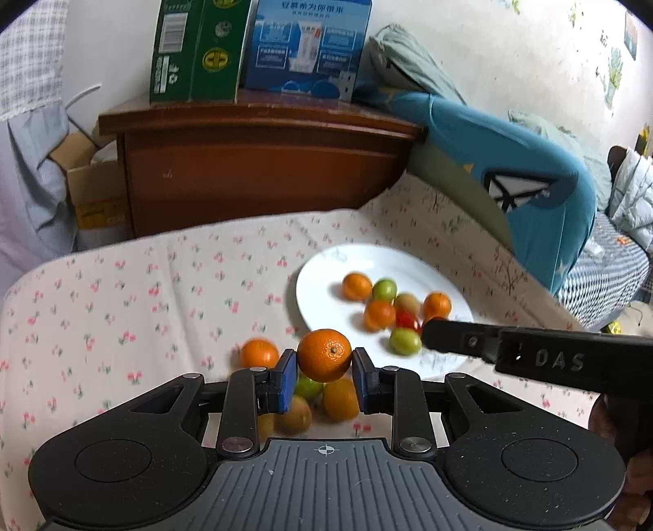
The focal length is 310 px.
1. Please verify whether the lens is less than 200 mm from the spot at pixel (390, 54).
no
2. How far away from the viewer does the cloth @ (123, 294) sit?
269 mm
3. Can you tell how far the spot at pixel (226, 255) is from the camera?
350 mm
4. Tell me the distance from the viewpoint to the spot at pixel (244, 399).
81 mm
